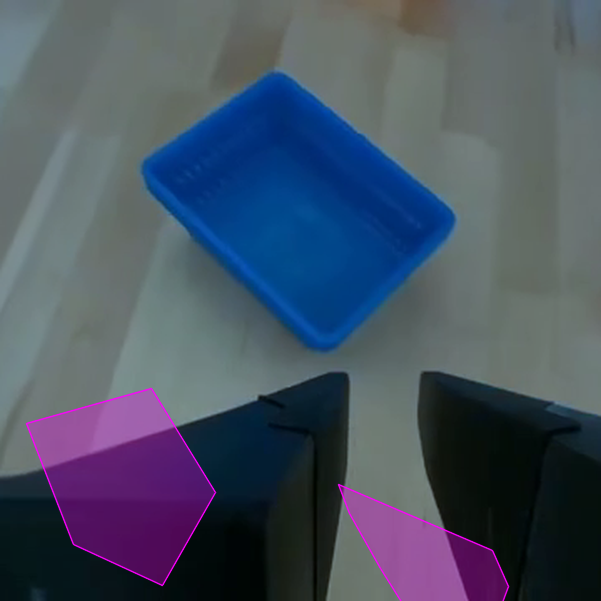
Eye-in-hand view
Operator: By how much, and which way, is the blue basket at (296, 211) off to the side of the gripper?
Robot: 39mm to the left
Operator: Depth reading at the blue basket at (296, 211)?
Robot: 384mm
